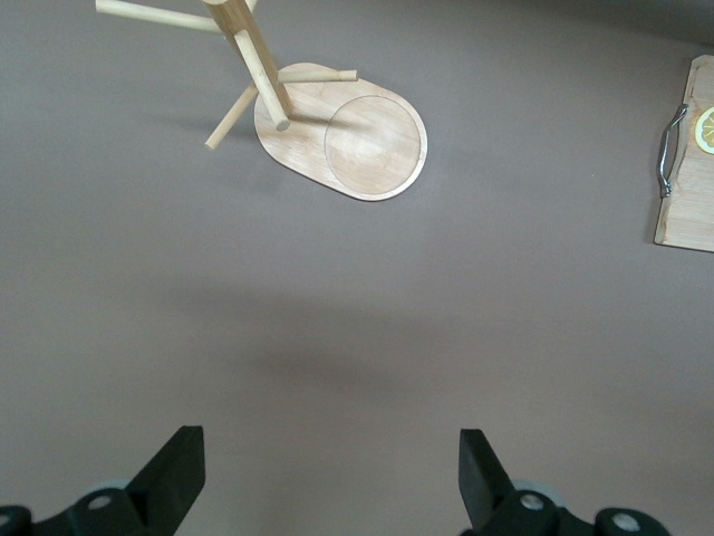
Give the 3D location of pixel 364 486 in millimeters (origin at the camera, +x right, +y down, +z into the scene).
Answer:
(5, 296, 596)

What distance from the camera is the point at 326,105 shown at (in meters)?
0.528

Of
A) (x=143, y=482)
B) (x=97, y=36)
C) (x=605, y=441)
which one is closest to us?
(x=143, y=482)

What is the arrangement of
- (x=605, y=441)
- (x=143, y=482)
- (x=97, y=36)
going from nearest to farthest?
(x=143, y=482) < (x=97, y=36) < (x=605, y=441)

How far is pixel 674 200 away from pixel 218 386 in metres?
0.638

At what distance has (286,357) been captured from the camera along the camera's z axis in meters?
0.569

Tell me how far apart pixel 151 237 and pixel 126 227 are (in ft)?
0.107

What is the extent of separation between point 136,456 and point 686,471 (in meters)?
0.769

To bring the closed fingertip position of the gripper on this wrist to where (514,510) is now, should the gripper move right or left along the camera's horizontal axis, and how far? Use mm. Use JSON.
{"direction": "right", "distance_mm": 47}

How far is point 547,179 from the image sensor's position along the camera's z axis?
1.817ft

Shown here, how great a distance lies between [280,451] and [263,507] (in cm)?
8.6

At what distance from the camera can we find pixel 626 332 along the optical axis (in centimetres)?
58.4

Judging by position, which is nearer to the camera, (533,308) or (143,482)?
(143,482)

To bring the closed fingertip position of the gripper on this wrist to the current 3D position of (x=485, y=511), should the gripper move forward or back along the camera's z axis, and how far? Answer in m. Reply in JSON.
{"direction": "back", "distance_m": 0.046}

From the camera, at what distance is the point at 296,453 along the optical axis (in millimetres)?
587

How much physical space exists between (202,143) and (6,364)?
1.260 feet

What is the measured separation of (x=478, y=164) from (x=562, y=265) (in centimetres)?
17.5

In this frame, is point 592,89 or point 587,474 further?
point 587,474

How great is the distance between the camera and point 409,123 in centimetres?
53.3

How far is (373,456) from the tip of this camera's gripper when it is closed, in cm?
46.8

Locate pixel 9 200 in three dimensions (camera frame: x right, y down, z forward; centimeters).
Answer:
(-43.4, -8.9, 53.0)

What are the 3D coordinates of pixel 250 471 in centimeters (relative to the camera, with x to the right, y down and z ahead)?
(-15.0, 27.1, 58.7)

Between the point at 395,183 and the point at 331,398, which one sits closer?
the point at 395,183

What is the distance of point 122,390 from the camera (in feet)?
1.856

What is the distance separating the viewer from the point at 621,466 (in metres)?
0.609

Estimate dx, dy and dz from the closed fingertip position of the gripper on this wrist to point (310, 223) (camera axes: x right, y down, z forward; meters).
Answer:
(-0.053, -0.124, 0.385)

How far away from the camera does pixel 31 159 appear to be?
20.69 inches
